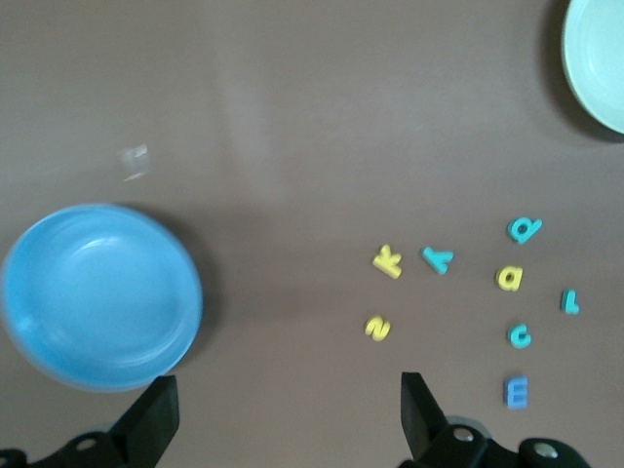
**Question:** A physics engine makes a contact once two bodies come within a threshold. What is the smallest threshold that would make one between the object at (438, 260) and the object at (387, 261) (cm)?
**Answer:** ~2.3 cm

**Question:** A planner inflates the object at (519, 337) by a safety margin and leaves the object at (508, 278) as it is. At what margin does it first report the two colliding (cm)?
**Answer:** ~4.2 cm

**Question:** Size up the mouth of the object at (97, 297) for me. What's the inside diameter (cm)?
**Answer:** ~18.1 cm

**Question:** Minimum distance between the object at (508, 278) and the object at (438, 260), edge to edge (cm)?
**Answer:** ~5.5 cm

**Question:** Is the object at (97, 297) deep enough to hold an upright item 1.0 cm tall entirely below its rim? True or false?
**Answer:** True

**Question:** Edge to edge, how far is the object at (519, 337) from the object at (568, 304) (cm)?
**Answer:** ~4.4 cm

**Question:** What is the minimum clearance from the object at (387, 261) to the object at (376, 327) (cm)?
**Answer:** ~4.7 cm

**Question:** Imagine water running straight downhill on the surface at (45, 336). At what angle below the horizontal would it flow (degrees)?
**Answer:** ~33°

